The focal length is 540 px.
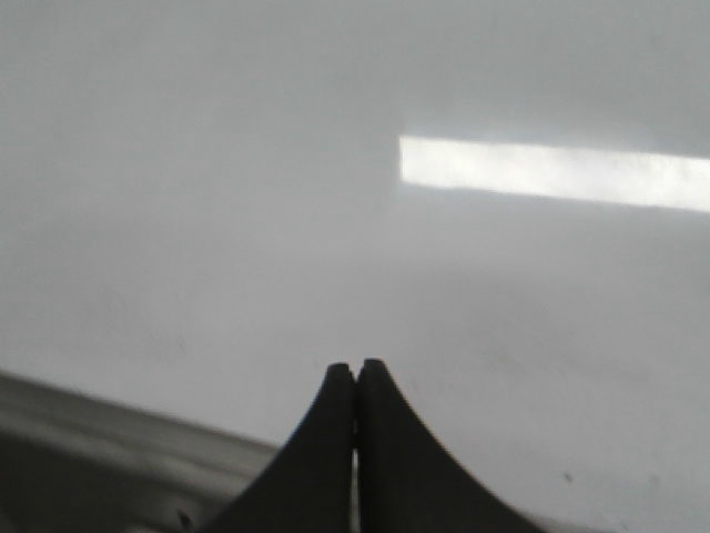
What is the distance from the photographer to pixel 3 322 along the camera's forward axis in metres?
0.215

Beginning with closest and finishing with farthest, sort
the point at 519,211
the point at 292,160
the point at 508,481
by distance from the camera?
1. the point at 508,481
2. the point at 519,211
3. the point at 292,160

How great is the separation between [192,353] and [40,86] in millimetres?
145

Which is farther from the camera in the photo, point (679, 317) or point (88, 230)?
point (88, 230)

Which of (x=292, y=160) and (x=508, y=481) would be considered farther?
(x=292, y=160)

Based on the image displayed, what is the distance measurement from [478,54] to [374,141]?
53mm

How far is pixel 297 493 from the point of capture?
6.9 cm

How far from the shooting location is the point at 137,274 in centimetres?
21.4

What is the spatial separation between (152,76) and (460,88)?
0.429 ft

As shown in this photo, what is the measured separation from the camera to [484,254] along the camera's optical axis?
0.631ft

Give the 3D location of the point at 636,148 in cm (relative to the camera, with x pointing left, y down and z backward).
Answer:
(-9.8, -3.8, -19.3)

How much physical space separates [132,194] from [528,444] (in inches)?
6.95

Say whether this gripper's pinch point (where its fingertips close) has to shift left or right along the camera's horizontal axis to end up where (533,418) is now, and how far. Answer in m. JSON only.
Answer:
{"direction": "right", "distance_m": 0.055}

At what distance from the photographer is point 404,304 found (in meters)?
0.193

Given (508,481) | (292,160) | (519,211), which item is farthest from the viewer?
(292,160)

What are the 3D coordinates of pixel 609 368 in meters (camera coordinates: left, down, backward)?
(-0.081, 0.036, -0.176)

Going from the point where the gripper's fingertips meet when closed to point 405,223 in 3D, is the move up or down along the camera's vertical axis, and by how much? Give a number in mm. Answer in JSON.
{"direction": "up", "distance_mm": 43}

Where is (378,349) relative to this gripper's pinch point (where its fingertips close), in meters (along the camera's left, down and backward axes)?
(-0.006, 0.001, -0.073)

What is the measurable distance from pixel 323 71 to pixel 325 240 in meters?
0.071

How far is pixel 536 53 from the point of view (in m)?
0.209

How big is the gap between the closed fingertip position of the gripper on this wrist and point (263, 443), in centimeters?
8.4

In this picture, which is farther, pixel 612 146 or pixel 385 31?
pixel 385 31

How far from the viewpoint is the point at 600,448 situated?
170 mm

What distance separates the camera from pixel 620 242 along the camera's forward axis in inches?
7.32

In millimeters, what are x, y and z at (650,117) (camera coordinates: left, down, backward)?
(-104, -49, -196)

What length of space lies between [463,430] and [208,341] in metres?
0.096

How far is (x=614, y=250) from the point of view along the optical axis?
0.609ft
